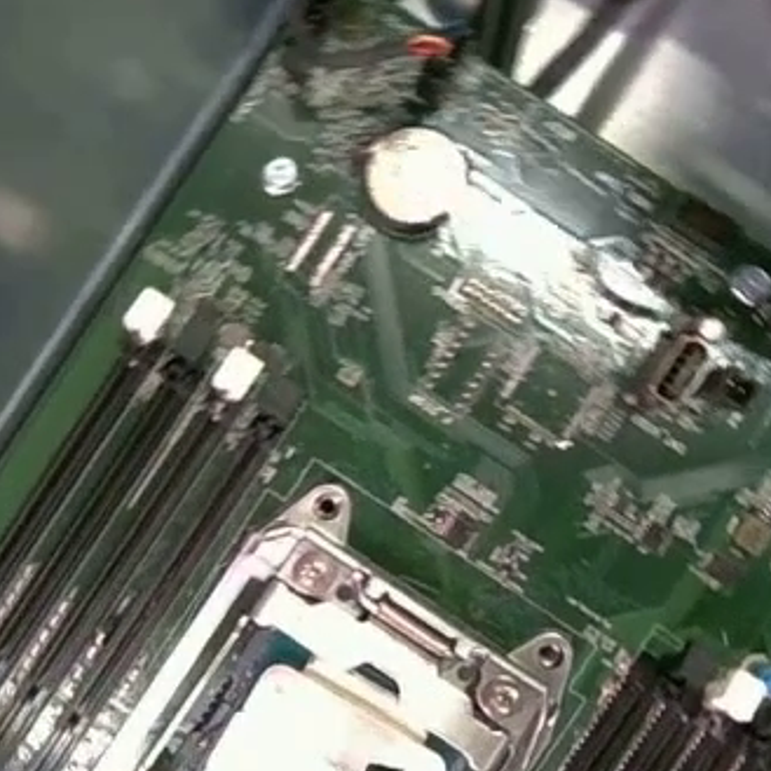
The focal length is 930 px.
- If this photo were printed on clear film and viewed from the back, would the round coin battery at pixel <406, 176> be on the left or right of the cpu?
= left
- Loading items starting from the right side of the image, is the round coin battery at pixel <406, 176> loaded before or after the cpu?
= before
